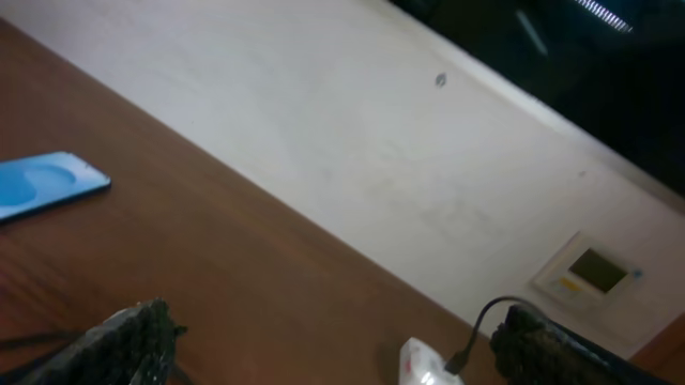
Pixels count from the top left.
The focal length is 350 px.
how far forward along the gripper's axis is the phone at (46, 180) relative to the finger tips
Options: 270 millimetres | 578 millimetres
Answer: 270 millimetres
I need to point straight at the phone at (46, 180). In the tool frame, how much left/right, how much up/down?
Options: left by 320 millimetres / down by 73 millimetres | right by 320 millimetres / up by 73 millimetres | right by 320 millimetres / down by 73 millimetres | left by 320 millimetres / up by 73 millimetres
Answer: left by 320 millimetres / down by 73 millimetres
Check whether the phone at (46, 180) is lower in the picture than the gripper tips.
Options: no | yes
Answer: no
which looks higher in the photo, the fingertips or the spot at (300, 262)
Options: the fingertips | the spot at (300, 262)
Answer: the spot at (300, 262)
